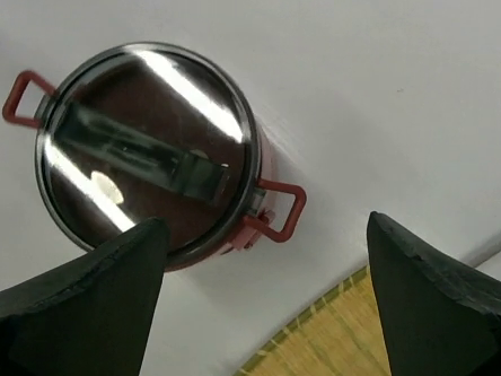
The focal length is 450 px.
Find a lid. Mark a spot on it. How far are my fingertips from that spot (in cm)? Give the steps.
Where the fingertips would meet: at (266, 223), depth ~ 14.9 cm
Lid: at (148, 134), depth ~ 28.7 cm
Forward = object depth - fingertip depth = 28.7 - 14.9 = 13.8 cm
Right of the fingertips ~ -8.1 cm
Down from the fingertips ~ -3.9 cm
Straight-line distance = sqrt(forward**2 + right**2 + down**2) = sqrt(13.8**2 + (-8.1)**2 + (-3.9)**2) = 16.5 cm
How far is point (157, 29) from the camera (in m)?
0.480
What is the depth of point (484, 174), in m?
0.429
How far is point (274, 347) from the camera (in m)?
0.421
